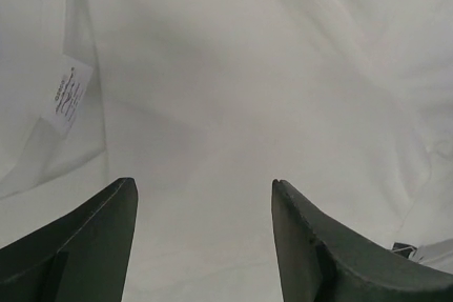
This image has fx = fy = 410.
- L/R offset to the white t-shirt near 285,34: 0.04 metres right
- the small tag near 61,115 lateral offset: 0.07 metres left
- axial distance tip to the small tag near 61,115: 0.05 metres
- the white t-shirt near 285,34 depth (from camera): 0.21 metres
